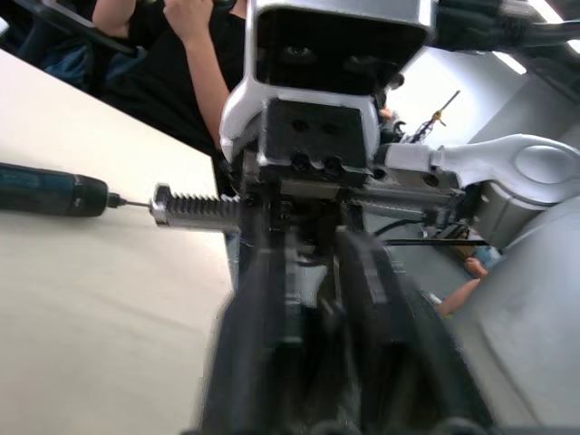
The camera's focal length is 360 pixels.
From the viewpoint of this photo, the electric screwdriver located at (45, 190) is 11.4in away.
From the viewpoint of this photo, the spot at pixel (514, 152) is 10.8in away.
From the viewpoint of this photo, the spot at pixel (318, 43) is 3.8in away.
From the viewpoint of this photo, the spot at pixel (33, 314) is 9.4in away.
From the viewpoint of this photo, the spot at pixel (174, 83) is 37.5in away.
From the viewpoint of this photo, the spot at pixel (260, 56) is 4.1in away.
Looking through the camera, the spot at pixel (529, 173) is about 10.4in away.
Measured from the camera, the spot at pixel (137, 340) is 10.7in away.
